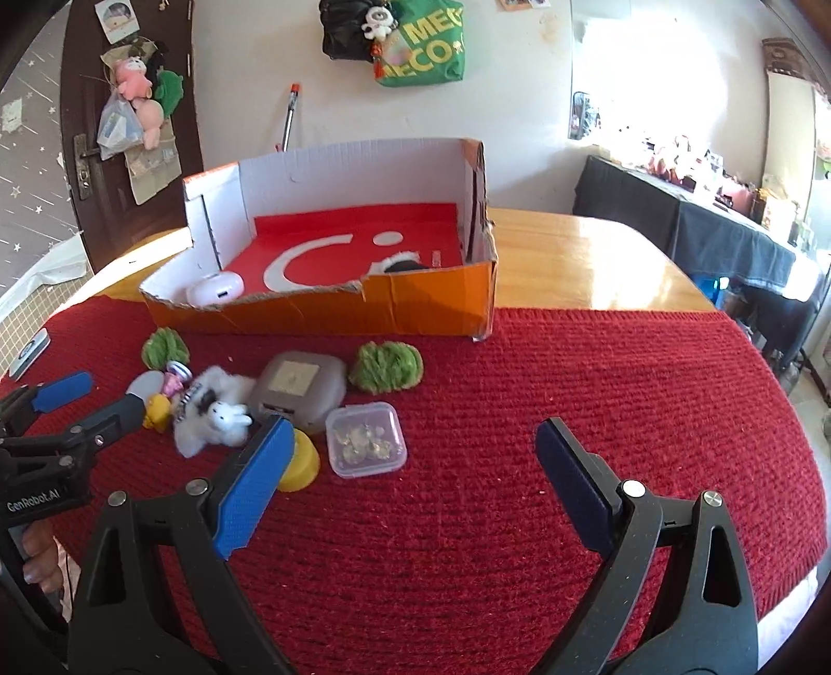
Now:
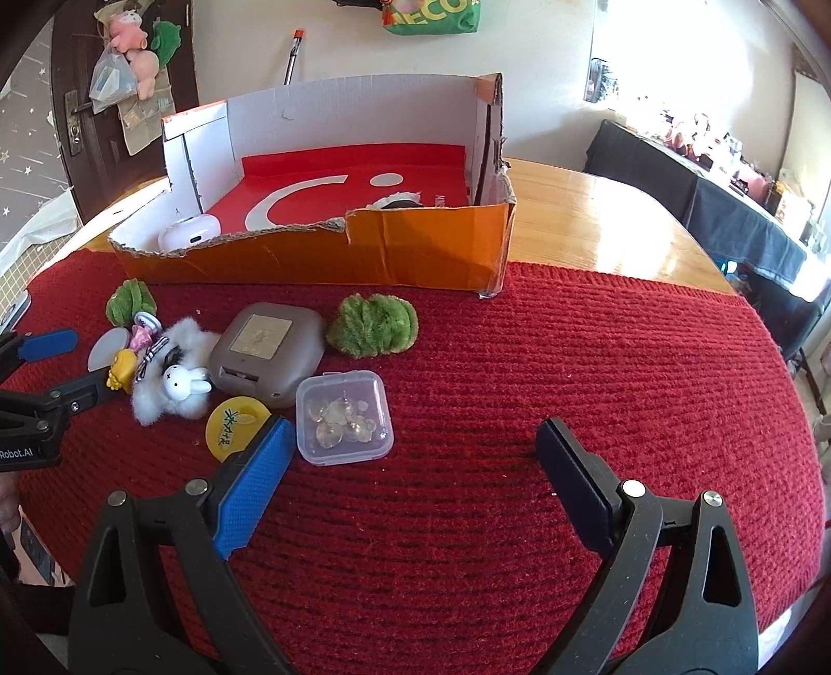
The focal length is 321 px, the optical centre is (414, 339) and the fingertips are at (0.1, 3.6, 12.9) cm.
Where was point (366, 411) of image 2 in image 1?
[383, 435]
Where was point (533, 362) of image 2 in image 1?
[519, 390]
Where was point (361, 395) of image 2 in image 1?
[378, 422]
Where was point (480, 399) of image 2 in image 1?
[476, 421]
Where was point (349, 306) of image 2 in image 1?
[366, 352]
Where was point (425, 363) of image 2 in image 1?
[429, 396]
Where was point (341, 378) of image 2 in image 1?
[362, 409]
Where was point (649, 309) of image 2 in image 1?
[625, 336]
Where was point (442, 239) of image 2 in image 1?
[439, 295]
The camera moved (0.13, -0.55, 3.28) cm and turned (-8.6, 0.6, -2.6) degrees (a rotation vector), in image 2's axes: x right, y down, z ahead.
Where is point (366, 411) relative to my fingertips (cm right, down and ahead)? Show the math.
Same point in image 1: (383, 435)
Lens distortion: small
Without the rotation = (383, 435) rotated by (8.6, -0.6, 2.6) degrees = (378, 383)
Shift in y = 383 − 411 = -28 px
Pixels from centre = 383 − 339 = 44 px
Depth = (focal length × move down − pixels from centre × move ahead) / shift = (321 × (-0.55) − 44 × 3.28) / (-28) = (-176.55 − 144.32) / (-28) = -320.87 / (-28) = 11.5 cm
Right of the camera = (x − centre x) × depth / focal length = (366 − 414) × 11.5 / 321 = -1.7 cm
Down from the camera = (y − centre y) × depth / focal length = (411 − 339) × 11.5 / 321 = 2.6 cm
From the fingertips = (right, down, depth) − fingertips = (-1.7, 2.6, 11.5) − (0.1, 3.6, 12.9) = (-1.8, -1.0, -1.4) cm
Between the fingers? maybe
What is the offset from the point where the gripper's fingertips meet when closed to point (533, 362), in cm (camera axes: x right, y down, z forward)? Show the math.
Same point in image 1: (519, 390)
Lens distortion: small
Without the rotation = (519, 390) rotated by (8.6, -0.6, 2.6) degrees = (513, 346)
Shift in x = 513 − 533 = -20 px
Pixels from centre = 513 − 414 = 99 px
Depth = (focal length × move right − pixels from centre × move ahead) / shift = (321 × 0.13 − 99 × 3.28) / (-20) = (41.73 − 324.72) / (-20) = -282.99 / (-20) = 14.1 cm
Right of the camera ≈ 5.5 cm
Down from the camera ≈ 1.1 cm
From the fingertips = (right, down, depth) − fingertips = (5.5, 1.1, 14.1) − (0.1, 3.6, 12.9) = (5.4, -2.5, 1.2) cm
Between the fingers? no
